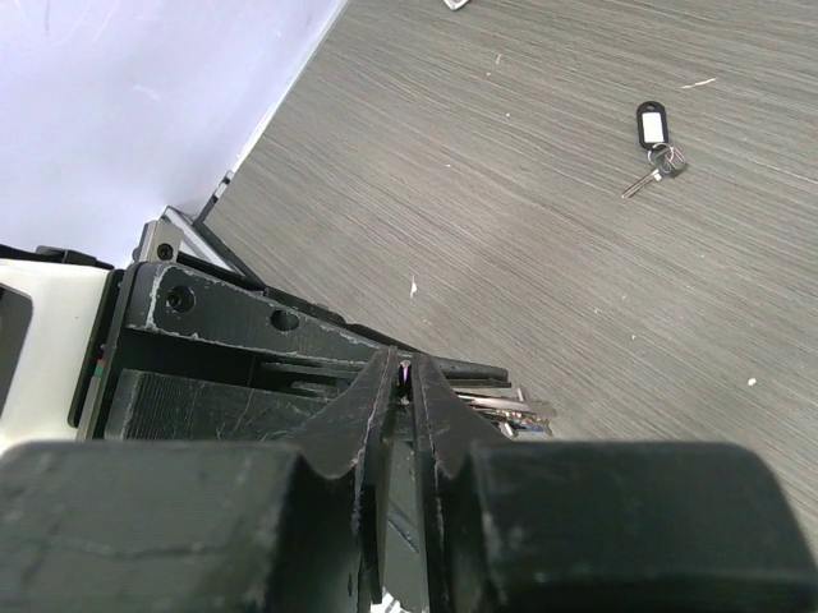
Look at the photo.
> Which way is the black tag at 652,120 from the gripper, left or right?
right
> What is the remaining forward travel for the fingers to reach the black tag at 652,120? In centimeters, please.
29.1
